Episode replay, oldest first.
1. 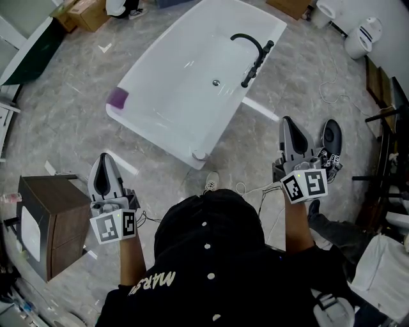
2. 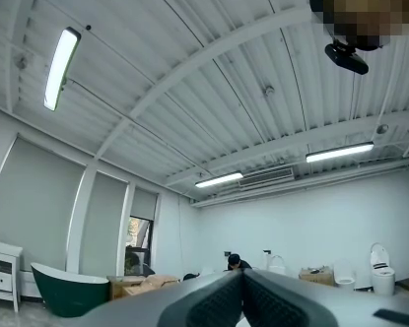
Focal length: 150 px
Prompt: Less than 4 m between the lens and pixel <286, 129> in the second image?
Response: yes

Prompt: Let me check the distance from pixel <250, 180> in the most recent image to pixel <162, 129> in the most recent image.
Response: Roughly 2.08 m in a straight line.

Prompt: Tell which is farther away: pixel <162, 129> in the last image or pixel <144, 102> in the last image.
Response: Pixel <162, 129> in the last image, I'd say.

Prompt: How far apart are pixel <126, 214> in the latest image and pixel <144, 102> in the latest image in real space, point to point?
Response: I get 2.45 m.

